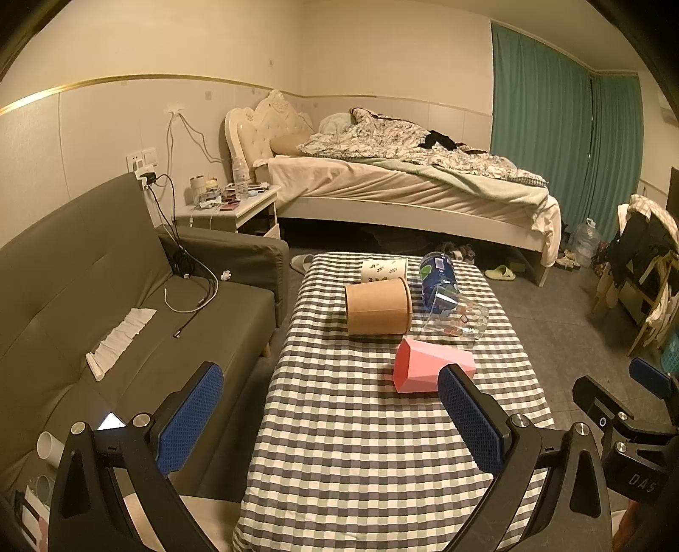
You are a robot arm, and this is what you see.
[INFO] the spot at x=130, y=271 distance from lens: 0.717 m
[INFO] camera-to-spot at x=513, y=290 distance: 1.338 m
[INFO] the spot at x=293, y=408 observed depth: 0.292 m
